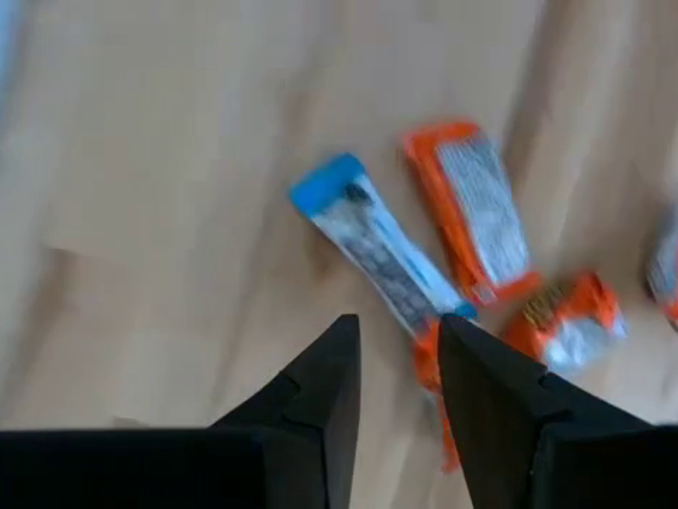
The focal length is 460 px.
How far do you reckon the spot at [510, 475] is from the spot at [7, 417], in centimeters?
Around 21.6 centimeters, point to point.
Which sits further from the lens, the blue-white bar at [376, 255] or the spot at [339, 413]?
The more distant is the blue-white bar at [376, 255].
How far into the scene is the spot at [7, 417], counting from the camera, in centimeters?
Roughly 19.9 centimeters from the viewpoint.
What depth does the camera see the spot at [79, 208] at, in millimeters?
About 199 millimeters from the camera.
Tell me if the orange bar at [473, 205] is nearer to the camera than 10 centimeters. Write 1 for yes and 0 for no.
0
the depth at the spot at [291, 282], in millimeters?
Estimated at 207 millimeters.
